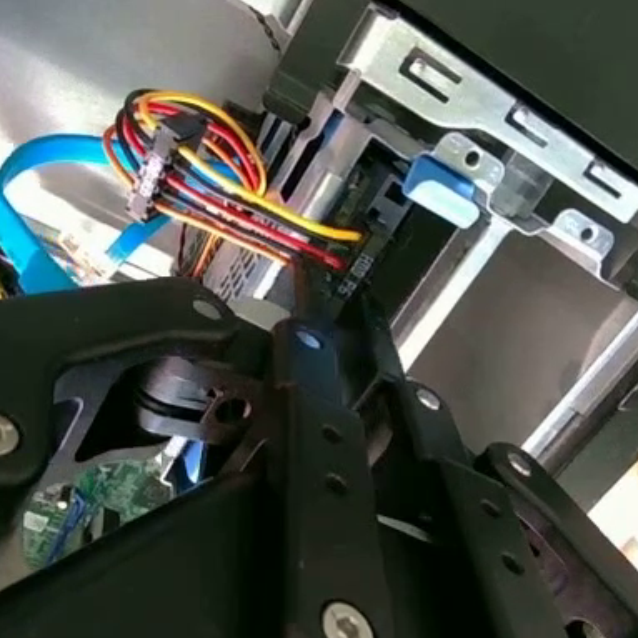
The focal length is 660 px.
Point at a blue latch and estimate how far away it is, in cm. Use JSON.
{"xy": [443, 184], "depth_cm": 13.9}
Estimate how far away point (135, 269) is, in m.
0.298
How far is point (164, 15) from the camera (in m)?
0.261
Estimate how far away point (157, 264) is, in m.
0.296
